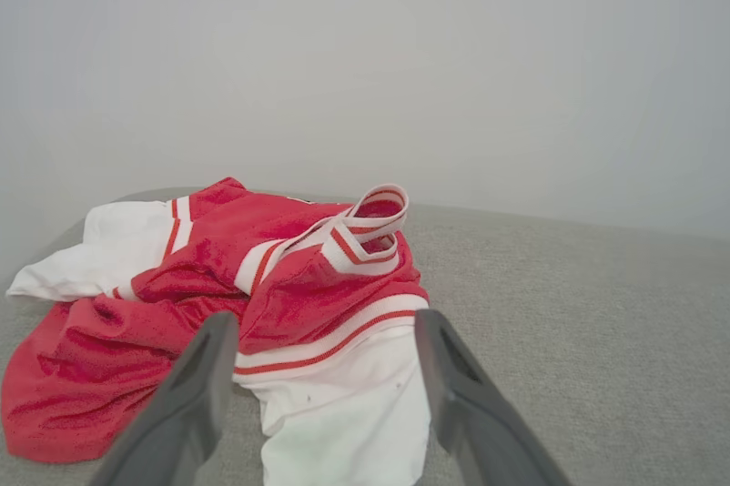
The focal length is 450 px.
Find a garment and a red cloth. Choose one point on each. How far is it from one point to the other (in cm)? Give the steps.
Garment: pixel (284, 260), depth: about 21.7 cm
Red cloth: pixel (94, 359), depth: about 20.2 cm
Gap across the image: about 9.6 cm
Depth gap = 21.7 - 20.2 = 1.5 cm
Distance = sqrt(gap across the image^2 + depth gap^2) = sqrt(9.6^2 + 1.5^2) = 9.7 cm
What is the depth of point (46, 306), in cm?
30.4
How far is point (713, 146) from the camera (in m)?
0.578
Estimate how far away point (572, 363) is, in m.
0.258
